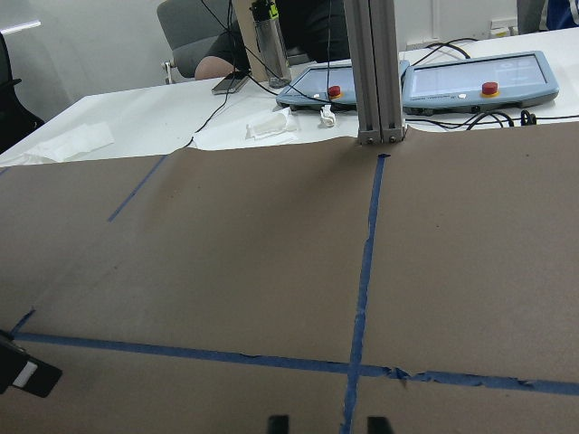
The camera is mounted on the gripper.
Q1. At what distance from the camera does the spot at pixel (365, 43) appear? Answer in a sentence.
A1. The estimated depth of the spot at pixel (365, 43) from the camera is 21.4 inches.

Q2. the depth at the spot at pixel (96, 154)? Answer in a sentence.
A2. The spot at pixel (96, 154) is at a depth of 44.2 inches.

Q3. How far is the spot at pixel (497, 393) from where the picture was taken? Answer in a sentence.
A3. Looking through the camera, the spot at pixel (497, 393) is about 12.5 inches away.

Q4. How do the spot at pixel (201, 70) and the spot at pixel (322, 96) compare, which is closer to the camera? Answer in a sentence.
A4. When the spot at pixel (201, 70) and the spot at pixel (322, 96) are compared by distance to the camera, the closer is the spot at pixel (322, 96).

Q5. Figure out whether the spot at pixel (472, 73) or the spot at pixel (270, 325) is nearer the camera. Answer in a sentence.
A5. From the camera's viewpoint, the closer of the spot at pixel (270, 325) and the spot at pixel (472, 73) is the spot at pixel (270, 325).

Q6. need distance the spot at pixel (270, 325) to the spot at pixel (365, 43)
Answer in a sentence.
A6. The spot at pixel (270, 325) and the spot at pixel (365, 43) are 14.8 inches apart.

